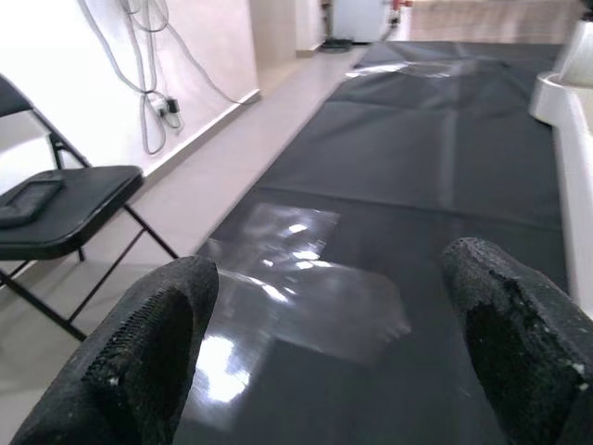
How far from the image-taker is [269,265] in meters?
0.300

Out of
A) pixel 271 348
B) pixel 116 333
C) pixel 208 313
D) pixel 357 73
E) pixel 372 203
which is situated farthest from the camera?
pixel 357 73

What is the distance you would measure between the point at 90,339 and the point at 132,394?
13 millimetres

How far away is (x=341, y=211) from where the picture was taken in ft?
1.173

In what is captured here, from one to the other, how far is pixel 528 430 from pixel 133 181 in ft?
3.749

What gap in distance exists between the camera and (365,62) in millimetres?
772

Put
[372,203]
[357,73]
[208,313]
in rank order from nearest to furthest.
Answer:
[208,313] → [372,203] → [357,73]

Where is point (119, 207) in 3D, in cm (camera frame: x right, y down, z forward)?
(-48.8, -3.1, 102.7)

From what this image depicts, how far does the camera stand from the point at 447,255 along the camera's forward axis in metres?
0.102

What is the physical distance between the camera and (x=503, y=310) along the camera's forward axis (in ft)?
0.236

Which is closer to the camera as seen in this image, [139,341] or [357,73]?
[139,341]

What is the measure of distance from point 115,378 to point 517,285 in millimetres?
72

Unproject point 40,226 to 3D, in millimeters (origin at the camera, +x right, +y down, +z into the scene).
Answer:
(-596, 19, 863)

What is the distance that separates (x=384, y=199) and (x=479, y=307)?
11.61 inches

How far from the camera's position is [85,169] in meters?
1.121

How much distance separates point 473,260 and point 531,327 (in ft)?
0.074

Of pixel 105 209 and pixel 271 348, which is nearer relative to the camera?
pixel 271 348

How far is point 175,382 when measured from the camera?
0.243 ft

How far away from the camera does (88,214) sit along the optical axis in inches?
35.59

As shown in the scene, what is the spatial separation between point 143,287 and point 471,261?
0.072 meters

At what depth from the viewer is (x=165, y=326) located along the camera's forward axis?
0.232ft

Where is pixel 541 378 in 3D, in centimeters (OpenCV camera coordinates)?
(4.1, 2.7, 6.3)

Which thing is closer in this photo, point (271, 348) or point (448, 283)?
point (448, 283)
